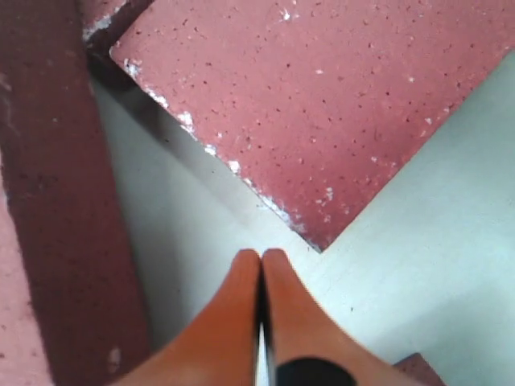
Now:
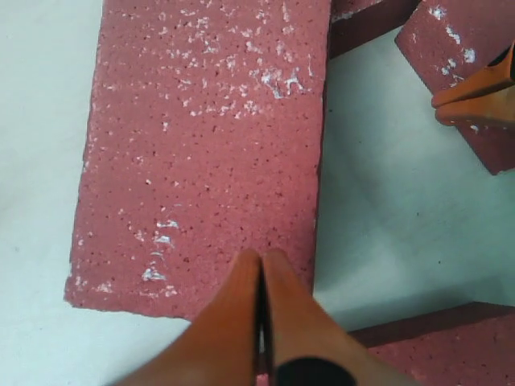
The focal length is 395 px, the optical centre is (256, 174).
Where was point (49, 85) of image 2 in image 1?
out of view
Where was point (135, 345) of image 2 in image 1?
out of view
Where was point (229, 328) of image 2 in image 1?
on the gripper
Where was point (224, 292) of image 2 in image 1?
on the gripper
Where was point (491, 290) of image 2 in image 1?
[438, 335]
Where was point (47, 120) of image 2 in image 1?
out of view
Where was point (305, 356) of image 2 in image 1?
on the gripper
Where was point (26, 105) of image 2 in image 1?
out of view
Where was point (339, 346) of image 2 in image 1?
on the gripper
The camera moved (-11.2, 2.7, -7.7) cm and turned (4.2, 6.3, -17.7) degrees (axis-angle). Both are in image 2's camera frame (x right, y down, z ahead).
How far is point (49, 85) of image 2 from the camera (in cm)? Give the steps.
Same point in image 1: out of view, so can't triangulate
Estimated depth ≈ 27.5 cm
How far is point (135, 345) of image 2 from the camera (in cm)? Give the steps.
Same point in image 1: out of view, so can't triangulate
Estimated depth ≈ 23.2 cm
